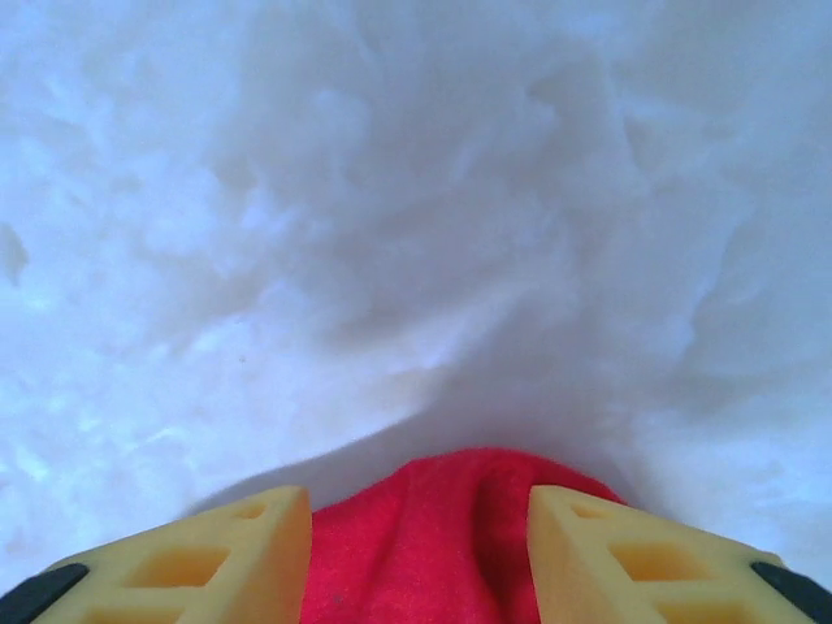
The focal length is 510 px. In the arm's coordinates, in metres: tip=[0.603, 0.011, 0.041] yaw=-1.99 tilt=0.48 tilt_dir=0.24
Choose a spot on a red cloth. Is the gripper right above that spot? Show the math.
Red cloth: at (425, 546)
Going straight down, the gripper lands at: (445, 473)
Gap right in the picture: about -0.004 m
Gap up in the picture: about -0.016 m
Picture right, in the arm's axes = (cos(yaw), sin(yaw)) = (cos(-1.99), sin(-1.99)) = (-0.407, -0.913)
Picture up, in the arm's axes = (-sin(yaw), cos(yaw)) = (0.913, -0.407)
Move = gap right * picture right + gap up * picture up = -0.004 * (-0.407, -0.913) + (-0.016) * (0.913, -0.407) = (-0.013, 0.010) m
Target = tip + move = (0.603, 0.011) + (-0.013, 0.010) = (0.590, 0.021) m
Length of the move = sqrt((-0.013)^2 + 0.010^2) = 0.016 m
Lined up (within 0.02 m)? 0.016 < 0.02, so yes
